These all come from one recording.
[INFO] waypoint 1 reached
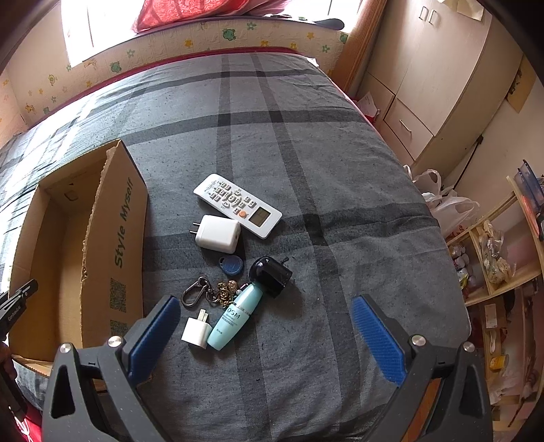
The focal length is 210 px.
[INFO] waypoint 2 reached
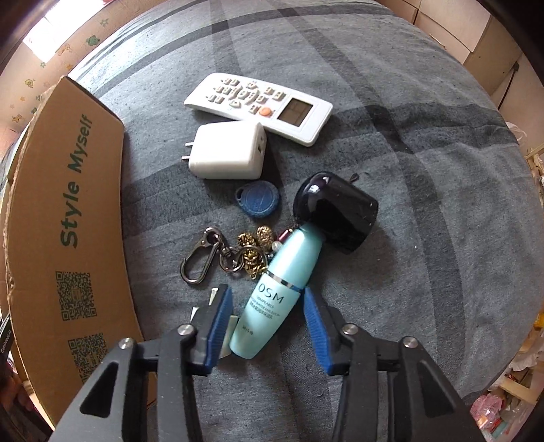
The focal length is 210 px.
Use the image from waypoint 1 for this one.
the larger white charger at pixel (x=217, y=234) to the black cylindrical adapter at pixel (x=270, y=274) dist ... 0.086 m
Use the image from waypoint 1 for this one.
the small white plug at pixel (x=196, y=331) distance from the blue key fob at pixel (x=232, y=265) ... 0.094 m
